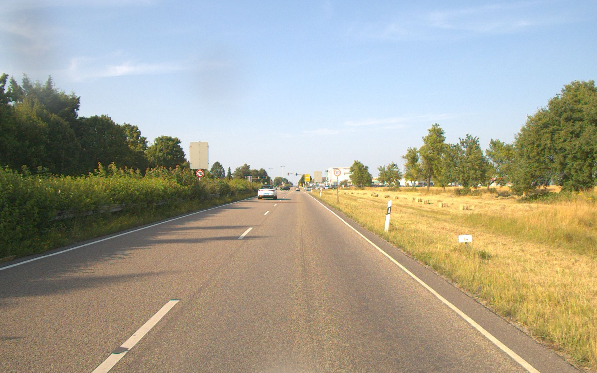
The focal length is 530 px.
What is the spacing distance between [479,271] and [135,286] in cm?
572

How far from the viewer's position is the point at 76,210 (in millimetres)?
15768

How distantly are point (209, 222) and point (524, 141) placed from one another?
32157 mm

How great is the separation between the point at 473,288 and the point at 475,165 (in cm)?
6077

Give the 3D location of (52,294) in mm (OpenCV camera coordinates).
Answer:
(-3371, 1401, 7385)

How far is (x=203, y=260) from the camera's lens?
419 inches

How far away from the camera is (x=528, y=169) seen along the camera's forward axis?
4430cm

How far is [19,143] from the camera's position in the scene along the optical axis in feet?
162

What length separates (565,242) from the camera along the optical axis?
14.6 m

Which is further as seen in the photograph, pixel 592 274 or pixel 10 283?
pixel 592 274

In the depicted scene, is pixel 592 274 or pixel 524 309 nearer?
pixel 524 309

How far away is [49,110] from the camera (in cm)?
6134

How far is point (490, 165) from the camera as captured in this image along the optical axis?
78398 mm

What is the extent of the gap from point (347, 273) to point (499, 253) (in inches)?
202

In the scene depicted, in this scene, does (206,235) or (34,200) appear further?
(206,235)

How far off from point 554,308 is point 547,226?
397 inches

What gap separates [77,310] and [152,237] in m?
8.84

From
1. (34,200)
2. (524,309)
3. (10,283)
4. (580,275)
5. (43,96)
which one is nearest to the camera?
(524,309)

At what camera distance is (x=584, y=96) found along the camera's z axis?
44.9m

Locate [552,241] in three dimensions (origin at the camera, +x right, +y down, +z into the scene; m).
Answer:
(7.08, 1.46, 14.79)

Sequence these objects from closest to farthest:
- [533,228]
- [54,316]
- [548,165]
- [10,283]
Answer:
[54,316] → [10,283] → [533,228] → [548,165]

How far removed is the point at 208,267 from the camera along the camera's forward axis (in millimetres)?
9878

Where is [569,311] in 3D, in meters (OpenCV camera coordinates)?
(3.43, 1.51, 6.74)
